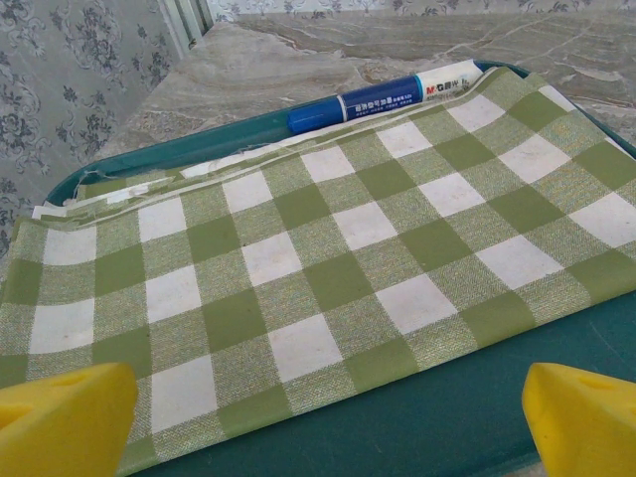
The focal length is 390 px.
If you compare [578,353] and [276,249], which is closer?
[578,353]

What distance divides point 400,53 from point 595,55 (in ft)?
0.460

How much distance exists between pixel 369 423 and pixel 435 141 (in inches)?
6.18

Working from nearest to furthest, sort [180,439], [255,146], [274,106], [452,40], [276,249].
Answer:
[180,439], [276,249], [255,146], [274,106], [452,40]

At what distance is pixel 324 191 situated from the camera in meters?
0.209

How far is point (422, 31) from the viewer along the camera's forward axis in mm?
338

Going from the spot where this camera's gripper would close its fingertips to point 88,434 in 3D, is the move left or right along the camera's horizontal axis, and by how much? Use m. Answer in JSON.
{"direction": "left", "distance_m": 0.048}

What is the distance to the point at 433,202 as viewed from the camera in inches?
7.66

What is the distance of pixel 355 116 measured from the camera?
0.798ft

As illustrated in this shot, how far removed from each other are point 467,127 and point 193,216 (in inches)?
6.45

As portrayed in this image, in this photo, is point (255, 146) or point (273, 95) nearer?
point (255, 146)

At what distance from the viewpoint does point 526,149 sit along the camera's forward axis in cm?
20.5

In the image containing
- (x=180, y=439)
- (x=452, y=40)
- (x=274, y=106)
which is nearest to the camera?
(x=180, y=439)

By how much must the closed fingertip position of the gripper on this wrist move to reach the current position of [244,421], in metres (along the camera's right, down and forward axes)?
(-0.029, 0.029, 0.043)

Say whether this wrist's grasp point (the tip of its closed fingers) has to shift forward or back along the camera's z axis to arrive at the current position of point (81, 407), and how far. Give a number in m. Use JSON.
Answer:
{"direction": "back", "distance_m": 0.018}

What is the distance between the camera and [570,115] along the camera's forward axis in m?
0.210

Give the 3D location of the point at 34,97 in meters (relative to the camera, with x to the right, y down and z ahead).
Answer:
(-0.218, -0.107, 0.291)

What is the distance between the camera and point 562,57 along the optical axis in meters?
0.284

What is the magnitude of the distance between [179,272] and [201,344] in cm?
4.3

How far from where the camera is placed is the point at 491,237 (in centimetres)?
17.5

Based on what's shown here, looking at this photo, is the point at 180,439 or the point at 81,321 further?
the point at 81,321

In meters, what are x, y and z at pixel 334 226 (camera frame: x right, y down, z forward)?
(0.006, -0.006, 0.193)

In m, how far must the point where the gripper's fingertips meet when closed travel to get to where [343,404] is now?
0.053

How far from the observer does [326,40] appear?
0.349m

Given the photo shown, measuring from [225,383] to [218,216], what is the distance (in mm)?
92

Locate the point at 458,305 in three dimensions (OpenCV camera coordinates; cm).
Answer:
(5.4, 2.6, 15.5)

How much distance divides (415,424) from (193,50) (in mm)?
377
